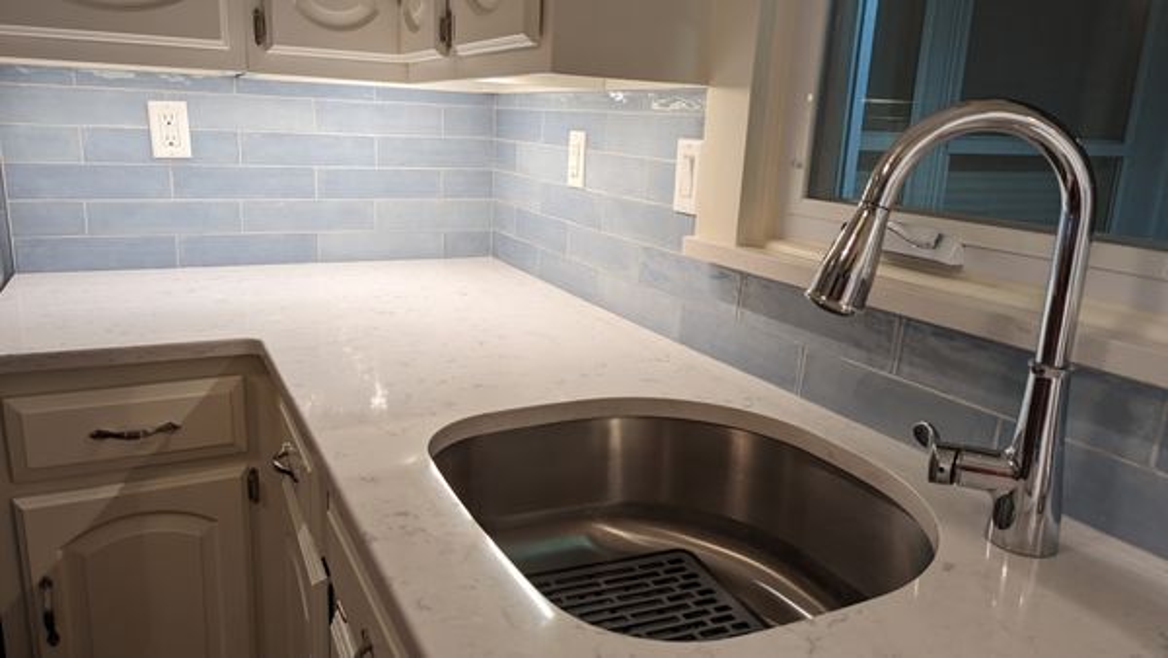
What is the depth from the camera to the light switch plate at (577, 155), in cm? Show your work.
Edges: (577, 130), (575, 187)
Physical size across the line of sight ≈ 12.0 cm
Apparent size = √((577 − 575)² + (187 − 130)²) = 57 px
Focal length ≈ 820 px
Depth = focal length × physical size / apparent size = 820 × 12.0 / 57 = 172.6 cm
